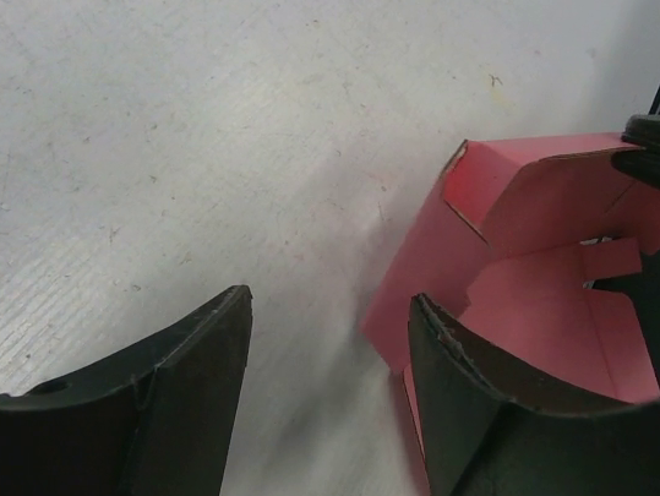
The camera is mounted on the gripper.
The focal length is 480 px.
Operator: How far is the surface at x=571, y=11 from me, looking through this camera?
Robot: It's 30 centimetres away.
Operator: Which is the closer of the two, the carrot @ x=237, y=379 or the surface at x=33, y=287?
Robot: I'd need a view that shows the carrot, and this one doesn't.
